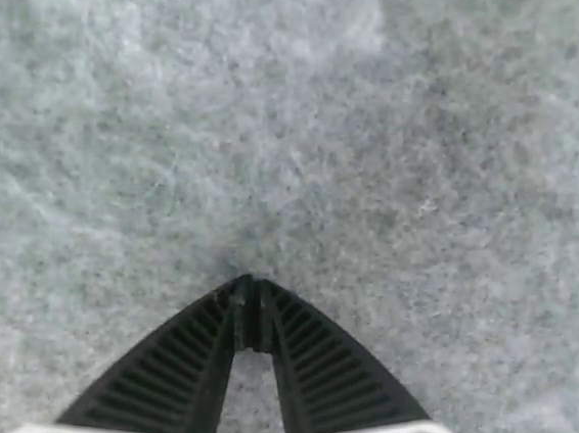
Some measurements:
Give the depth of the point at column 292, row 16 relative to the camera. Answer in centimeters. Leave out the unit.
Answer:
10.7
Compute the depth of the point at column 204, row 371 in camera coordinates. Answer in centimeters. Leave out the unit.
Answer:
9.1
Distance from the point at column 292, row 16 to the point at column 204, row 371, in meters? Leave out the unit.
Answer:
0.080
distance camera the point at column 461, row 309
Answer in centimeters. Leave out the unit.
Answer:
12.8
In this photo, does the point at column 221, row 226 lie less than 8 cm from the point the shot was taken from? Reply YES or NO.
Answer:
NO.
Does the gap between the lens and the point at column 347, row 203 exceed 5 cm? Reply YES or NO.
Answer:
YES.
